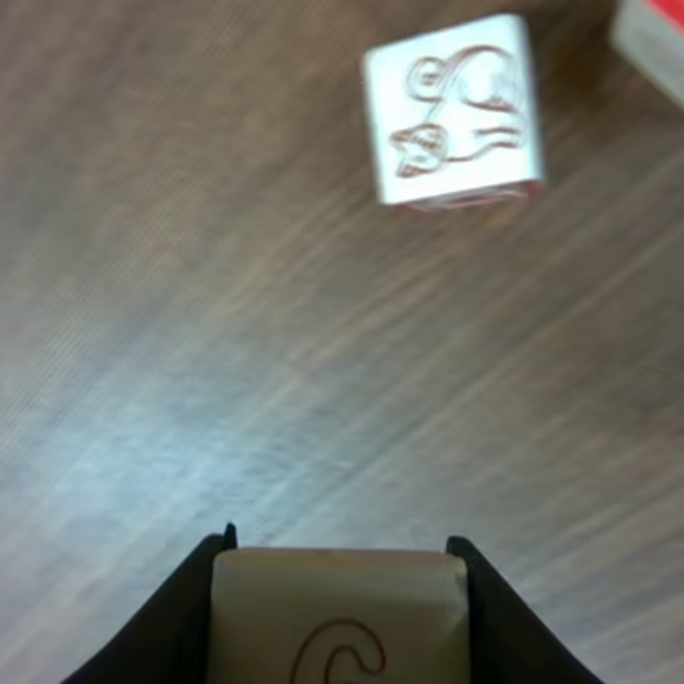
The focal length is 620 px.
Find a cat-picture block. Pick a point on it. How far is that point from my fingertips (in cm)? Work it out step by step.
Where the fingertips would meet: pixel (338, 567), depth ~ 9.5 cm
Cat-picture block: pixel (449, 84), depth ~ 11.5 cm
Ahead = object depth - fingertip depth = 11.5 - 9.5 = 2.0 cm
Right of the fingertips ~ 2.1 cm
Down from the fingertips ~ -8.3 cm
Total distance = sqrt(ahead**2 + right**2 + down**2) = sqrt(2.0**2 + 2.1**2 + (-8.3)**2) = 8.8 cm
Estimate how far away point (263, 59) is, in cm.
15.9
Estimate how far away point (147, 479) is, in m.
0.189
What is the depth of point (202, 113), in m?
0.167
